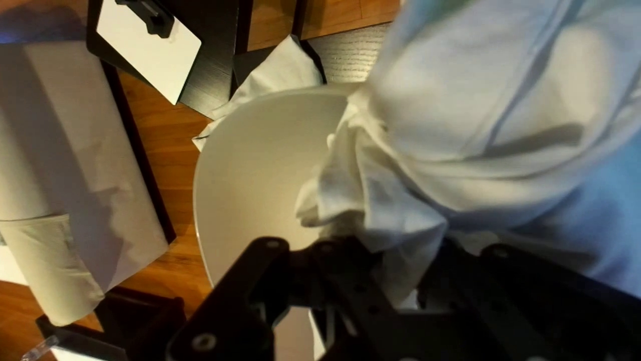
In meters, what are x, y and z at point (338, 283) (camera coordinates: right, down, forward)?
(0.004, 0.028, 0.102)

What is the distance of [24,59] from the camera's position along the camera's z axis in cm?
125.9

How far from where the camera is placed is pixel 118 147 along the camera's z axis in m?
1.614

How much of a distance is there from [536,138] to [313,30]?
4.167 feet

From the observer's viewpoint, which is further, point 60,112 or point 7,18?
point 7,18

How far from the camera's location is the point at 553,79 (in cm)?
10.4

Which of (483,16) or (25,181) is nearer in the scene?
(483,16)

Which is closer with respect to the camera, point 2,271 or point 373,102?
point 373,102

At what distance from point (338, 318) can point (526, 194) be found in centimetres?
6.5

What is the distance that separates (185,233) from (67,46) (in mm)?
941

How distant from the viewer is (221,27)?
0.859m

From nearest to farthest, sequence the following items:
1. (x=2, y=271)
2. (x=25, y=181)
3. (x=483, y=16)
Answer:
(x=483, y=16)
(x=25, y=181)
(x=2, y=271)

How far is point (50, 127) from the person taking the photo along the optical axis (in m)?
1.345

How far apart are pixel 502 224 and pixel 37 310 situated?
11.711 feet

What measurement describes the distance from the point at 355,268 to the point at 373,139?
4.4cm

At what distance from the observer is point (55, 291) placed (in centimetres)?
136.9

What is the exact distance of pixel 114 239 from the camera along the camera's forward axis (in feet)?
5.279

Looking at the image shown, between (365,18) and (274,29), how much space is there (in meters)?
0.347

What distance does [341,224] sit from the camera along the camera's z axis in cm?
13.1

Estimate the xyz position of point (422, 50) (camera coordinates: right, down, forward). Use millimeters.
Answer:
(30, -40, 113)

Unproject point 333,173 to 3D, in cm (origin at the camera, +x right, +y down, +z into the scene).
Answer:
(0.4, -0.3, 13.2)

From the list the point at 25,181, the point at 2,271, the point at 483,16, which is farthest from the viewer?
the point at 2,271

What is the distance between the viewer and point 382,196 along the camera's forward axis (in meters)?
0.118
